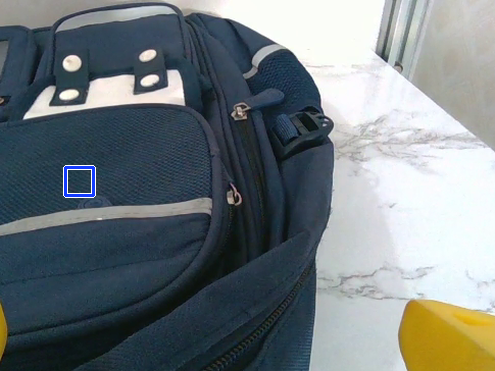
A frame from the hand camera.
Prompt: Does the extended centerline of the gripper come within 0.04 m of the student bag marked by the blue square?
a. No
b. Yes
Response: a

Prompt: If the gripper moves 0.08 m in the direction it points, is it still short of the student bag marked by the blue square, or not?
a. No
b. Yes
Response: b

